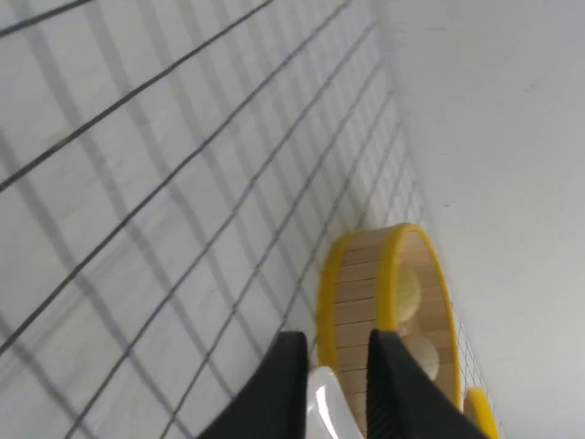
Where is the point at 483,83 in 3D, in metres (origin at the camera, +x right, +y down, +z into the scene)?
(0.251, -0.178, 0.717)

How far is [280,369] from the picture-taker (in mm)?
96

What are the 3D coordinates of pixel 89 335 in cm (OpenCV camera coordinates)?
(-9.1, 5.2, 25.1)

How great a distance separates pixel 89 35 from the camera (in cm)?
26.5

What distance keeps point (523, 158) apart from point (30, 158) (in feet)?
2.195

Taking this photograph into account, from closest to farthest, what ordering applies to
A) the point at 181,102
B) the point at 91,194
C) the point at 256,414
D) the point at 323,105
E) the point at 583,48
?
1. the point at 256,414
2. the point at 91,194
3. the point at 181,102
4. the point at 323,105
5. the point at 583,48

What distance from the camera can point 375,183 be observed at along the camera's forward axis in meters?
0.666

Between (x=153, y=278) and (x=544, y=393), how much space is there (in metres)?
0.874

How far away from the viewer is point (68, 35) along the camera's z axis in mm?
253

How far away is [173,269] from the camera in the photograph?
308mm

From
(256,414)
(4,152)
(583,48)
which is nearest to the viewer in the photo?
(256,414)

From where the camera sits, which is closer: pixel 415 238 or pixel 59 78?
pixel 59 78

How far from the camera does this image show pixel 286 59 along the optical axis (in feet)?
1.562

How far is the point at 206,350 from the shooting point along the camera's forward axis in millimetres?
327

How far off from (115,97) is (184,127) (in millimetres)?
57

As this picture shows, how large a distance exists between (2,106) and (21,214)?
4.3 cm

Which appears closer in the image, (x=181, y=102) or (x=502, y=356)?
(x=181, y=102)

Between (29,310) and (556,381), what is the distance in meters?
0.923

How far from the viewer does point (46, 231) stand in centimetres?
23.6

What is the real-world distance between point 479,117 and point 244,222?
478 mm

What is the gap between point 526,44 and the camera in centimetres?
67.7

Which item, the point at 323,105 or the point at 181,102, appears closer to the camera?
the point at 181,102

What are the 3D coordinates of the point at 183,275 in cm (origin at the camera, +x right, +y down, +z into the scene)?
(-6.2, 3.2, 31.6)
